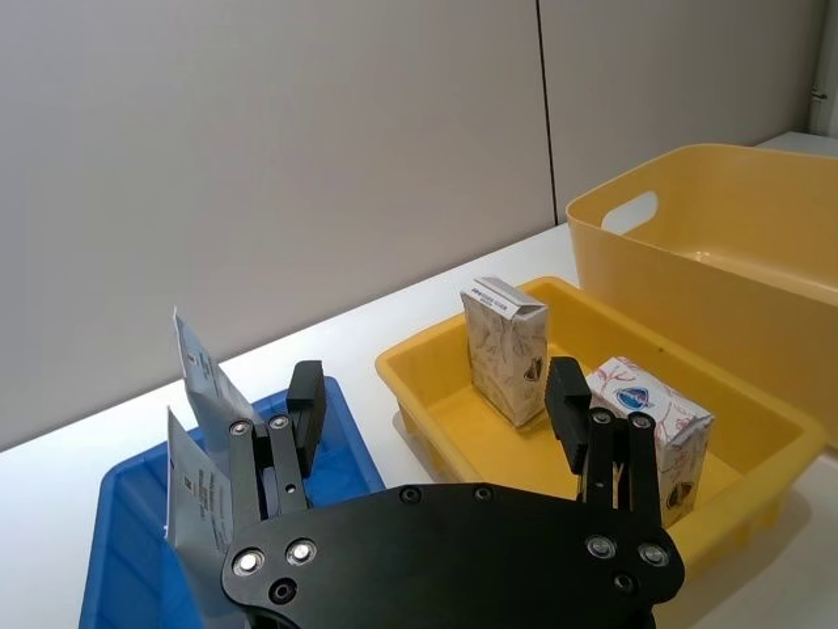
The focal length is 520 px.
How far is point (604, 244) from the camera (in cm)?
42.1
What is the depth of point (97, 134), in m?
0.446
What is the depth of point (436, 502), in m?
0.113
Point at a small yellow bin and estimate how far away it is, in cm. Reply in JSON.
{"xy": [764, 442], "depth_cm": 30.8}
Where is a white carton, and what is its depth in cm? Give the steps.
Position in the image: (623, 389)
Edges: (621, 358), (697, 485)
Span in pixels = sqrt((697 - 621)^2 + (485 - 358)^2) = 148 px
Real span: about 8.5 cm
Distance = focal length * real span / span in pixels = 520 * 8.5 / 148 = 29.9 cm
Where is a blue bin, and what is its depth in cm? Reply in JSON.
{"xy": [135, 590], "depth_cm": 32.5}
